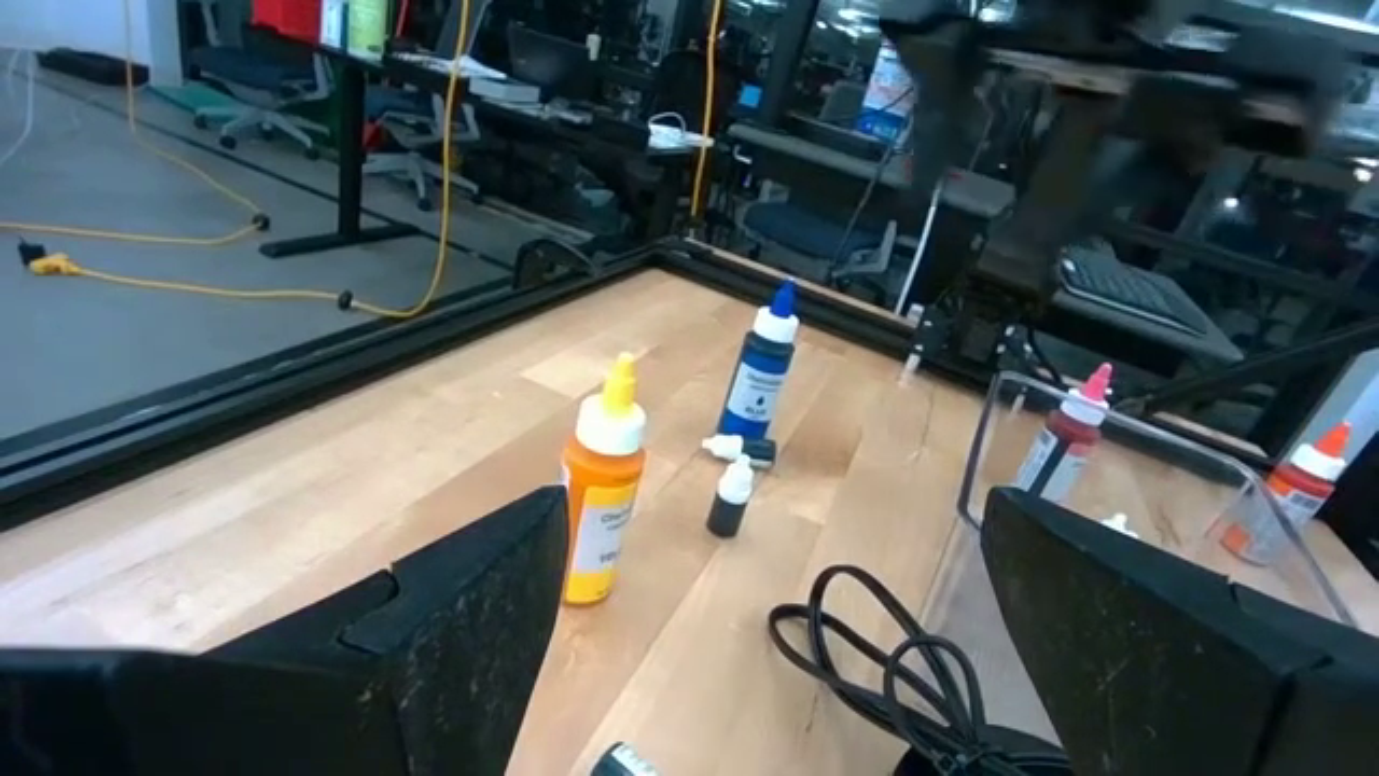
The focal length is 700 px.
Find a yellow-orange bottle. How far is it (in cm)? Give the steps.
Pixel: (600, 460)
Edges: (566, 476), (639, 480)
Apparent size = √((639 − 566)² + (480 − 476)²) = 73 px
Actual size ≈ 3.1 cm
Depth = focal length × actual size ÷ apparent size = 700 × 3.1 ÷ 73 = 29.7 cm
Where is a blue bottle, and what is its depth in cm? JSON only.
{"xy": [768, 343], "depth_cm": 44.8}
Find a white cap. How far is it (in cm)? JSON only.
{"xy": [735, 483], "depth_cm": 39.6}
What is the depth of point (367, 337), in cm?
45.1
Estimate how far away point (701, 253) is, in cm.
86.5
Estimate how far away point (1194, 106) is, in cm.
27.1
